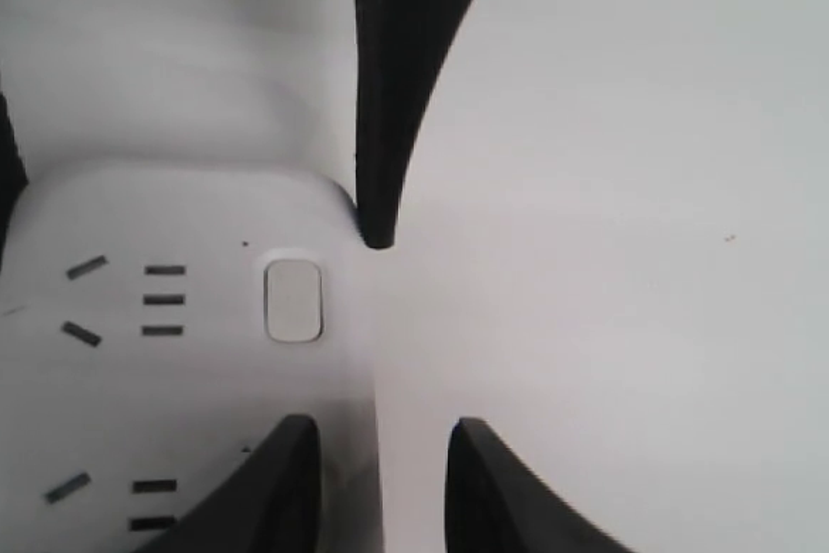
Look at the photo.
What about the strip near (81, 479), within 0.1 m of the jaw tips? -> Yes
